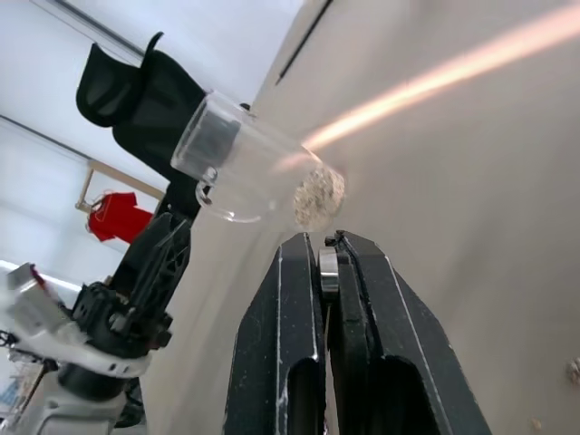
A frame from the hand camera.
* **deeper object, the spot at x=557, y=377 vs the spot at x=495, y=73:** spot at x=495, y=73
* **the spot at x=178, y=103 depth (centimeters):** 101.3
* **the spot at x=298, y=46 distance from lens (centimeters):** 57.6
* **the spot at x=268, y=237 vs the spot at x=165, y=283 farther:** spot at x=268, y=237
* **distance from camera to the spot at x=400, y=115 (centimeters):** 26.3
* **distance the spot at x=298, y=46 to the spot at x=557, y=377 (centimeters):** 56.9
